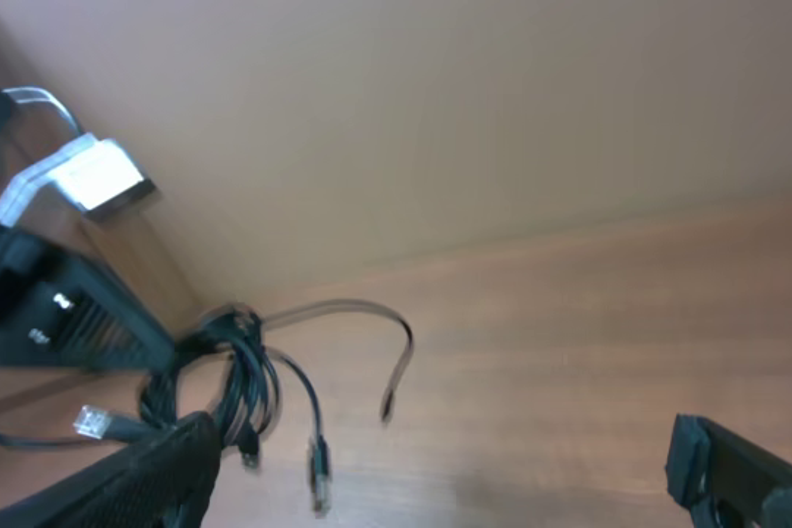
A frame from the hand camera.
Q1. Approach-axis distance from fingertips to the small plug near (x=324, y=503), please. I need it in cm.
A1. around 19.2 cm

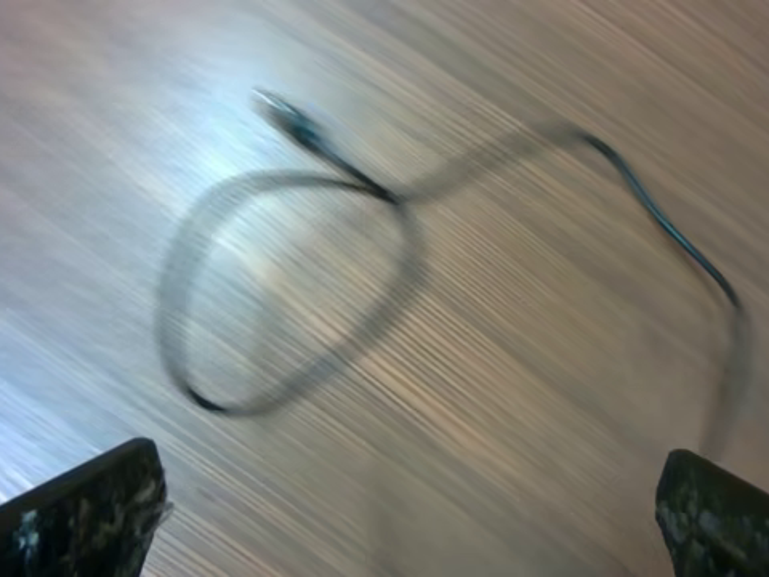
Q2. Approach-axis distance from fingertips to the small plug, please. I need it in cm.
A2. around 18.1 cm

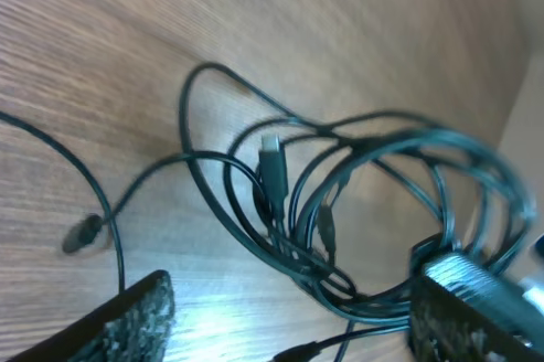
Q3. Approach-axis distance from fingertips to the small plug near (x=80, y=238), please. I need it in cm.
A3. around 9.9 cm

